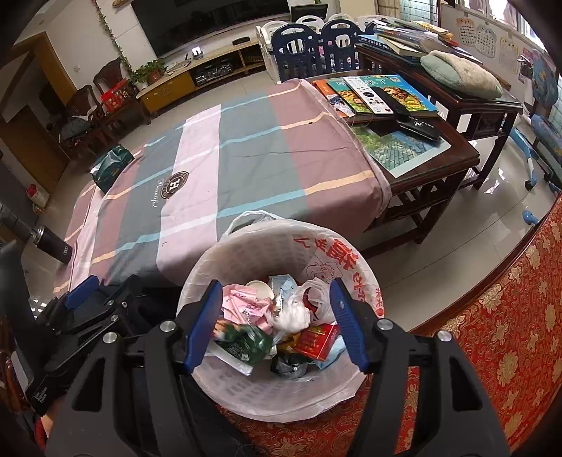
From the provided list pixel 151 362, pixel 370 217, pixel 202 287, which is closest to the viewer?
pixel 151 362

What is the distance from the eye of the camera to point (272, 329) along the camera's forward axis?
1.013 ft

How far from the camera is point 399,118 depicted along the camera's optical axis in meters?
0.372

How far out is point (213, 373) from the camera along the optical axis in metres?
0.246

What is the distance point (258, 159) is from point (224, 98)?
5.913 feet

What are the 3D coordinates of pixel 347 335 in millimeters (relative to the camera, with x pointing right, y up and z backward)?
(32, -51, -90)

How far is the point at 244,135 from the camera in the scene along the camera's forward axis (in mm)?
472

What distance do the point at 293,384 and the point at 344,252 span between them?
0.772 feet

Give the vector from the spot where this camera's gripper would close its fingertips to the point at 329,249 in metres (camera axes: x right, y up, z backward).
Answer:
(0.070, 0.007, -0.162)

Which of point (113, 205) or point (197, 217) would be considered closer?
point (197, 217)

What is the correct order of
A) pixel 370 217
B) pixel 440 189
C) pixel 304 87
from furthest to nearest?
pixel 304 87 > pixel 440 189 > pixel 370 217

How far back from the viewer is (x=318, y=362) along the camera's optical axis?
31.7 cm

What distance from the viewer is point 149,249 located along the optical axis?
0.361 m

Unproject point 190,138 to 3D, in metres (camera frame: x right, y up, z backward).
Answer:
(-0.250, 0.252, -0.535)

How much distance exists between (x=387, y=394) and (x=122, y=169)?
766 mm

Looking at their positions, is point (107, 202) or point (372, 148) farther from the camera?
point (107, 202)

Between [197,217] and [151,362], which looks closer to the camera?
[151,362]

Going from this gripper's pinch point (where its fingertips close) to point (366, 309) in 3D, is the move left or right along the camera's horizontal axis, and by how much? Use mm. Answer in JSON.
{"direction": "right", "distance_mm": 41}

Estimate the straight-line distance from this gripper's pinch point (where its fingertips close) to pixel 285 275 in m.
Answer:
0.252

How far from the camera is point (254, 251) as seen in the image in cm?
33.8

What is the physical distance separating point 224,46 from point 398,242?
2.700 m

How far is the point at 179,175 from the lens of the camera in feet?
1.496

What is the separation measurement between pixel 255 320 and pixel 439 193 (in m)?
0.569

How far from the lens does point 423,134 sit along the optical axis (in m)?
0.350

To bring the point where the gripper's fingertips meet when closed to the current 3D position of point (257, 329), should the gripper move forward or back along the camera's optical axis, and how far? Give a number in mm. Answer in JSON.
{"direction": "forward", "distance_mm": 151}

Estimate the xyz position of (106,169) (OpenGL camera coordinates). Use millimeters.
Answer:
(-542, 184, -502)

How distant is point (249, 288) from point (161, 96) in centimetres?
246.1
